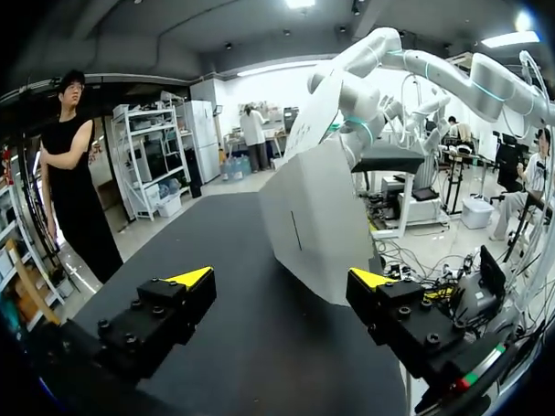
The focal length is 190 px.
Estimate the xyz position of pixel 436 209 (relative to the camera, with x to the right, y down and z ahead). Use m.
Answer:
(1.542, 0.033, 1.408)

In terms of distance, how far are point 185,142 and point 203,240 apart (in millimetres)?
3943

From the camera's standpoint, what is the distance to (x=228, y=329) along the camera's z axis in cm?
26.0

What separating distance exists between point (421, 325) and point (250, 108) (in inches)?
171.28

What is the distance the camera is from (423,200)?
1418 millimetres

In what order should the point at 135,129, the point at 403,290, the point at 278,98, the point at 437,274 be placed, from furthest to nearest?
the point at 278,98, the point at 135,129, the point at 437,274, the point at 403,290

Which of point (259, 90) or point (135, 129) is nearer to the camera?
point (135, 129)

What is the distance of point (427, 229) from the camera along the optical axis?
59.23 inches

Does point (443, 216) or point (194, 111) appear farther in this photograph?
point (194, 111)

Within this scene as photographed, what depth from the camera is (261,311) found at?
291mm

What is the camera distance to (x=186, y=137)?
3635mm

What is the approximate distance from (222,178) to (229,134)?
1.258m

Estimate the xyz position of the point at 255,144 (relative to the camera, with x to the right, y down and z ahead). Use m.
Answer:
(-0.495, -1.406, 4.132)

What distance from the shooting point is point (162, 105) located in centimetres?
275.4

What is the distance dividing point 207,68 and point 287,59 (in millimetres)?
2120

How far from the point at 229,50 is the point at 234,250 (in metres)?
5.239

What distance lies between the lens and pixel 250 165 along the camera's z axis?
4.087 m

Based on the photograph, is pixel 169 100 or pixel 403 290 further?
pixel 169 100

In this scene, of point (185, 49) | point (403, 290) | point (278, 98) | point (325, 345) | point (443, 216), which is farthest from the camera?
point (278, 98)

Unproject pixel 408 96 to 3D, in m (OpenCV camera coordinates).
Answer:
(3.002, -2.551, 3.129)

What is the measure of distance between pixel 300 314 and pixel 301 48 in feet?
16.186

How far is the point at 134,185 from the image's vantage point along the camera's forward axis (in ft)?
8.169

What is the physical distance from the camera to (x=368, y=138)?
414 mm
